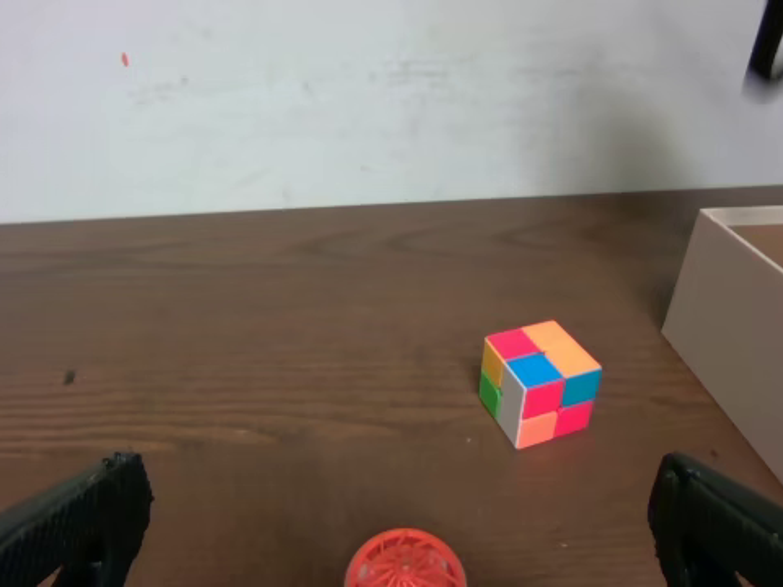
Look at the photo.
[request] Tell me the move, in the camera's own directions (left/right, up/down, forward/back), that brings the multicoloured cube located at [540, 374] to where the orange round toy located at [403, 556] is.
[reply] 7.7 cm to the left, 7.1 cm down, 6.0 cm back
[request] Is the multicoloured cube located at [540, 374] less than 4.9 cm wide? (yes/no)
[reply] no
